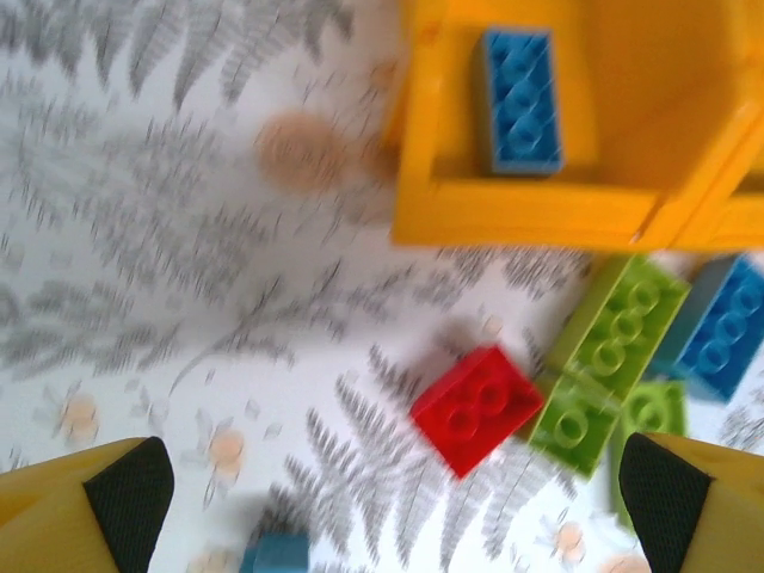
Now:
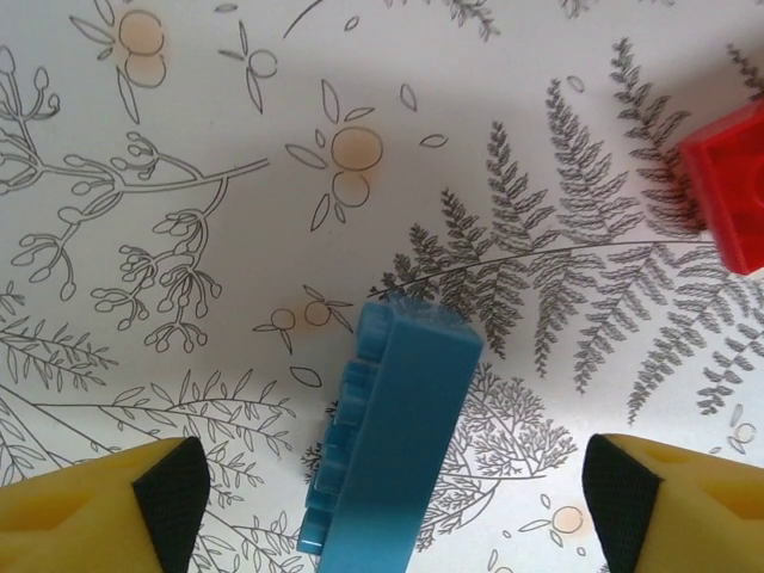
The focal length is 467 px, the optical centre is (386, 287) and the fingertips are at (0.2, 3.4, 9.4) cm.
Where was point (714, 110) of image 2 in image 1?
[435, 373]
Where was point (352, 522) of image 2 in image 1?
out of view
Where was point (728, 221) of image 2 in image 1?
[439, 451]
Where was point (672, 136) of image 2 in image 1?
[417, 390]
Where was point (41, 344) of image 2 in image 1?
out of view
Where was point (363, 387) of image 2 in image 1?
out of view
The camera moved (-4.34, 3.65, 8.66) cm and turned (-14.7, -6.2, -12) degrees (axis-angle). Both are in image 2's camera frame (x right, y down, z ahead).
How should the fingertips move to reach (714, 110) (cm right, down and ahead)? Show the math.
In image 1: (435, 373)
Lens distortion: small
Corrected for the turn = (435, 373) rotated by (14.7, 6.2, 12) degrees = (479, 267)
Disparity in x = 479 − 714 = -235 px
Pixels from centre = 479 − 386 = 93 px
Depth = (focal length × move right − pixels from centre × move ahead) / disparity = (467 × (-4.34) − 93 × 8.66) / (-235) = (-2026.78 − 805.38) / (-235) = -2832.16 / (-235) = 12.1 cm
Right of the camera ≈ 8.6 cm
Down from the camera ≈ -4.7 cm
From the fingertips = (right, down, depth) − fingertips = (8.6, -4.7, 12.1) − (0.2, 3.4, 9.4) = (8.4, -8.1, 2.7) cm
If I closed now, would that point be between the fingertips? no
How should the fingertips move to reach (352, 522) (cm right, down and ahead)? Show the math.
In image 1: out of view, so can't triangulate
Depth by eye ≈ 9.9 cm
Right of the camera = (x − centre x) × depth / focal length = (352 − 386) × 9.9 / 467 = -0.7 cm
Down from the camera = (y − centre y) × depth / focal length = (522 − 287) × 9.9 / 467 = 5.0 cm
From the fingertips = (right, down, depth) − fingertips = (-0.7, 5.0, 9.9) − (0.2, 3.4, 9.4) = (-0.9, 1.6, 0.5) cm
If I closed now, would that point be between the fingertips? maybe
